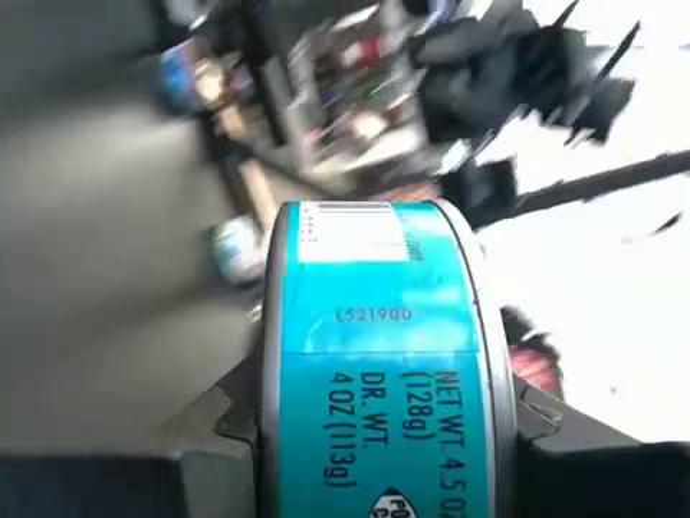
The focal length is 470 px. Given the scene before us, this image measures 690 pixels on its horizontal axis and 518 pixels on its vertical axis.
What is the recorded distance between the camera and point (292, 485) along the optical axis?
0.062 meters

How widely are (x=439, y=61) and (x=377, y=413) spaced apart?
30.4 centimetres

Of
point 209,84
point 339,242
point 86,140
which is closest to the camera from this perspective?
point 339,242

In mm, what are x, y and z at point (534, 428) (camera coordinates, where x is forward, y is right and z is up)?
(62, 25, -22)

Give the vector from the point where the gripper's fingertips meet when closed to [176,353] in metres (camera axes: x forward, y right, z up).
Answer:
(0.332, -0.167, -0.071)

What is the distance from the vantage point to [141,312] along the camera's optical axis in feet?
1.311

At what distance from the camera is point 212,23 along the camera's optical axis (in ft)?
2.022

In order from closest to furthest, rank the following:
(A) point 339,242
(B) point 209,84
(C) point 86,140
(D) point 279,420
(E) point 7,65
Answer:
(D) point 279,420 → (A) point 339,242 → (E) point 7,65 → (C) point 86,140 → (B) point 209,84

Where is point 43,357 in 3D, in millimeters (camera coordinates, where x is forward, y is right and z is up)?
(280, -190, -62)

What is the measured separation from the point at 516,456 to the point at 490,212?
0.318 meters

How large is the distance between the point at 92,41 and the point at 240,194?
0.326 meters

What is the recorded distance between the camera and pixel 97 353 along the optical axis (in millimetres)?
330

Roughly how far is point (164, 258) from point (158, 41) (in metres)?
0.304

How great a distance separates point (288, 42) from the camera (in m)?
0.627

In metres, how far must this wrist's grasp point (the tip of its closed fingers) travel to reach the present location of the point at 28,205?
0.293

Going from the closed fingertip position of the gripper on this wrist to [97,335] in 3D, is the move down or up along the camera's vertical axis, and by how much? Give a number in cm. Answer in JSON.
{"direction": "down", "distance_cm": 3.7}

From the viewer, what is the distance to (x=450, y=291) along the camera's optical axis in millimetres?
77

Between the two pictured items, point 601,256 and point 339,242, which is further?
point 601,256

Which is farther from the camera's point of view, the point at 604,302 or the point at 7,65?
the point at 604,302

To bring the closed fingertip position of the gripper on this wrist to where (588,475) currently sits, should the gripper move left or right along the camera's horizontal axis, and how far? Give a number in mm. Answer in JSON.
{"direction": "right", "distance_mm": 22}

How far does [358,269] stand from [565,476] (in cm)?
4.2

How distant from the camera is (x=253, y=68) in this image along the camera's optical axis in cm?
65.7

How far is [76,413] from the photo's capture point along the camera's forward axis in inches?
11.63

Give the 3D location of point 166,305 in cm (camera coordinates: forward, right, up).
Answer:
(44.4, -17.5, -4.6)

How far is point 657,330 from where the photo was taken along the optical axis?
7.170ft

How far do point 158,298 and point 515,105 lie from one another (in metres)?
0.350

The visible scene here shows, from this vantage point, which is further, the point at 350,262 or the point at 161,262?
the point at 161,262
